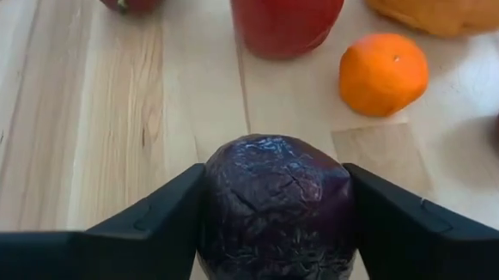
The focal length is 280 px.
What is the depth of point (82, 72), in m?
0.16
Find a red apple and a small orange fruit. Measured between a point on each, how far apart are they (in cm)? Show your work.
Red apple: at (286, 5), depth ≈ 13.3 cm
Small orange fruit: at (384, 72), depth ≈ 13.3 cm
Offset in the image plane ≈ 5.7 cm
Depth offset = 13.3 - 13.3 = 0.0 cm
Total distance = √(offset in the image plane² + depth offset²) = √(5.7² + 0.0²) = 5.7 cm
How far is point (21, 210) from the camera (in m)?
0.13
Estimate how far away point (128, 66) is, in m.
0.16
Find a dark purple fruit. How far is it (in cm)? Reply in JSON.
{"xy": [276, 203], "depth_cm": 8.1}
